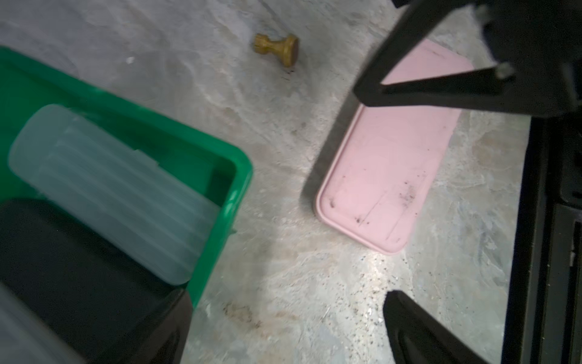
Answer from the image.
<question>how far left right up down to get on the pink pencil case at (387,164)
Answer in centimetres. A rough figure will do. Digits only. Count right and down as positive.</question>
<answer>[9, -2]</answer>
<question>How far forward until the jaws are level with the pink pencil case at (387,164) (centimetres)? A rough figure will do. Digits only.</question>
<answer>11</answer>
